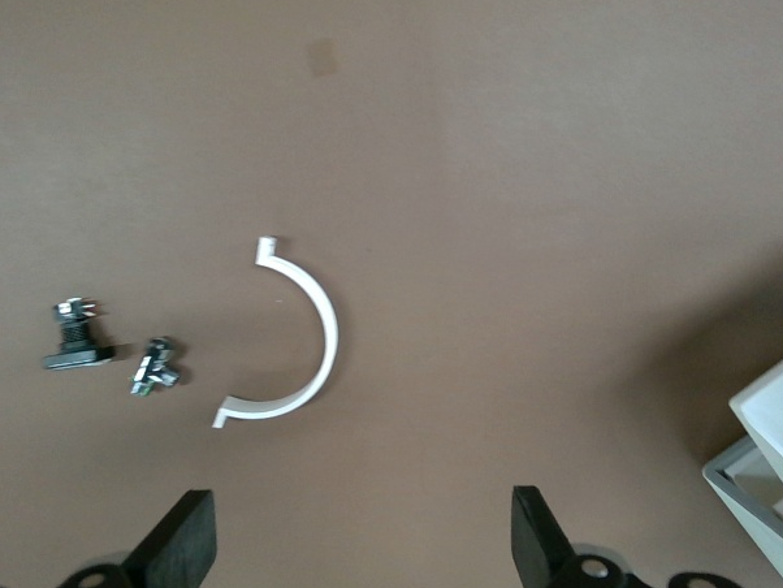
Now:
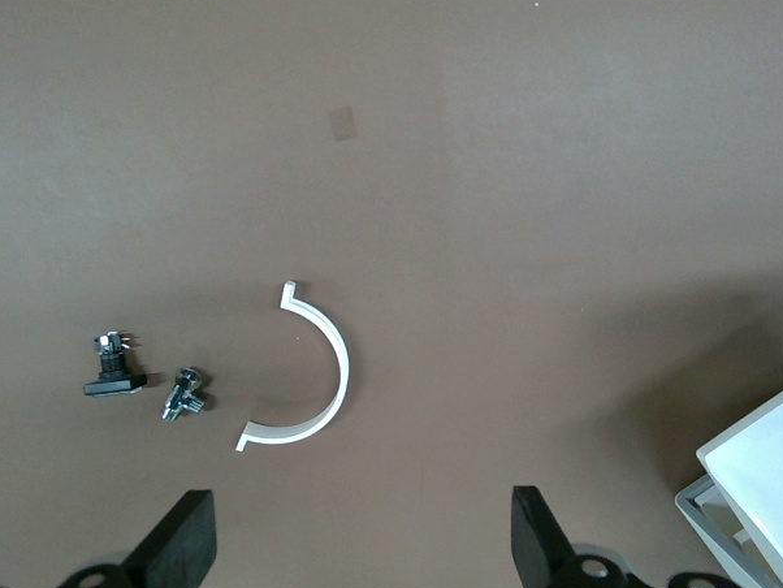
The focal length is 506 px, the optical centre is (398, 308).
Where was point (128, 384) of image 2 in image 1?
[92, 355]
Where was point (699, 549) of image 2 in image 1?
[730, 526]
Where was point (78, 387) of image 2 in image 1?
[38, 359]
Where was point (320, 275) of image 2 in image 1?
[302, 228]
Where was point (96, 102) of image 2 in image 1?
[46, 38]
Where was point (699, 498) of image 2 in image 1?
[730, 469]
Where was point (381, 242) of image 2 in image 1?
[368, 190]
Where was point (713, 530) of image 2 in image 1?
[748, 501]
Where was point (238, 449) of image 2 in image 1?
[217, 426]
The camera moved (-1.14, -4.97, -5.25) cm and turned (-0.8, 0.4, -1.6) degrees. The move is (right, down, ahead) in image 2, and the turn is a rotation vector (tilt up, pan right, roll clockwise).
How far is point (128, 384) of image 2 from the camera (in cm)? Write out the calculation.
Match in image 1: (92, 355)
Lens distortion: small
Without the rotation = (92, 355) rotated by (0.8, -0.4, 1.6) degrees = (86, 339)
Shift in y = 339 − 384 = -45 px
Pixels from centre = 339 − 308 = 31 px
Depth = (focal length × move down − pixels from centre × move ahead) / shift = (506 × (-4.97) − 31 × (-5.25)) / (-45) = (-2514.82 − (-162.75)) / (-45) = -2352.07 / (-45) = 52.3 cm
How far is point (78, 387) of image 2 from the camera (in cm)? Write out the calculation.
Match in image 1: (38, 359)
Lens distortion: small
Without the rotation = (38, 359) rotated by (0.8, -0.4, 1.6) degrees = (32, 342)
Shift in x = 32 − 78 = -46 px
Pixels from centre = 32 − 398 = -366 px
Depth = (focal length × move right − pixels from centre × move ahead) / shift = (506 × (-1.14) − (-366) × (-5.25)) / (-46) = (-576.84 − 1921.5) / (-46) = -2498.34 / (-46) = 54.3 cm
